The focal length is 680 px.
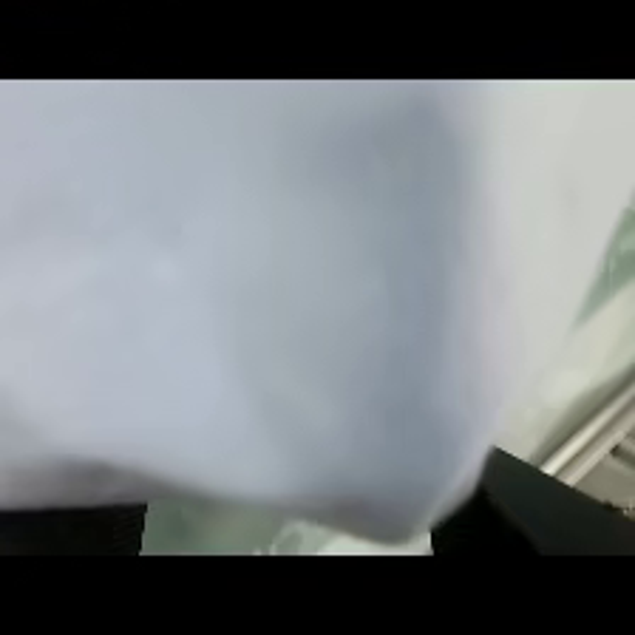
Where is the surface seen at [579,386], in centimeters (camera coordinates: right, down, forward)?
(12.8, 2.7, 30.7)

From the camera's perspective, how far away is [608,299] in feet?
0.962

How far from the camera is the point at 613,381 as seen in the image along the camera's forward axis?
1.059 feet

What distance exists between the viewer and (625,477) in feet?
0.974

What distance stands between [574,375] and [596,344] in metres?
0.017

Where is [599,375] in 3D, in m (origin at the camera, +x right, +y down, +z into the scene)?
(0.140, 0.022, 0.313)

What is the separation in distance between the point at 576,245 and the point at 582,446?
103 millimetres

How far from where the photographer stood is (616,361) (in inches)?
12.50

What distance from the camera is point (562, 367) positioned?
0.293m

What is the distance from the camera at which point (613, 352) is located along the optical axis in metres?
0.313

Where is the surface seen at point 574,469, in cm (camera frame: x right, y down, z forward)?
(12.6, 6.4, 30.7)

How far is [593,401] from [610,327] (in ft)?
0.124

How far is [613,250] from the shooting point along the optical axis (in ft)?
0.922

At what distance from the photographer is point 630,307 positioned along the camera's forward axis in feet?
1.005

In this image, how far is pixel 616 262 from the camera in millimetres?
286
